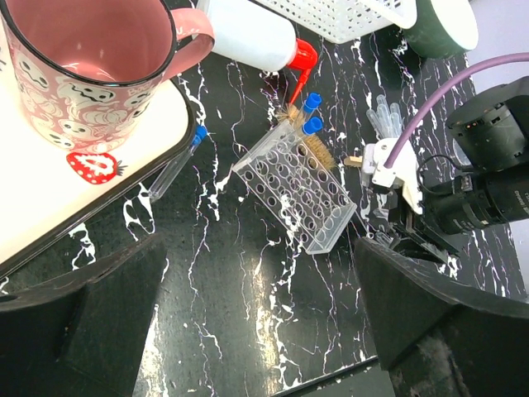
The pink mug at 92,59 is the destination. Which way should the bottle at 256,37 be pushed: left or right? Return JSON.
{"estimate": "left"}
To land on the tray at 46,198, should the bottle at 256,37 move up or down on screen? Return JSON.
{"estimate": "down"}
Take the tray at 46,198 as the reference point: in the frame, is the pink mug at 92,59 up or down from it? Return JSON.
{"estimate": "up"}
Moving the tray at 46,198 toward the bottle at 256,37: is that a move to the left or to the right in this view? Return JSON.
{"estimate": "right"}
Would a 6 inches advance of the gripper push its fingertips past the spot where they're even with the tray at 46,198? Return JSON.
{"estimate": true}
